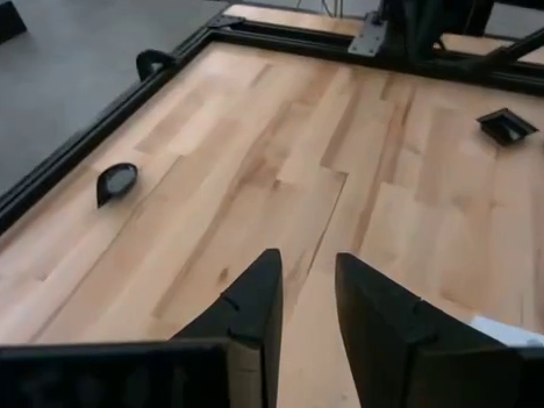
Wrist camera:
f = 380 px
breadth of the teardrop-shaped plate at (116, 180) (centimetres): 5.7
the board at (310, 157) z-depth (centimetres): 52.3
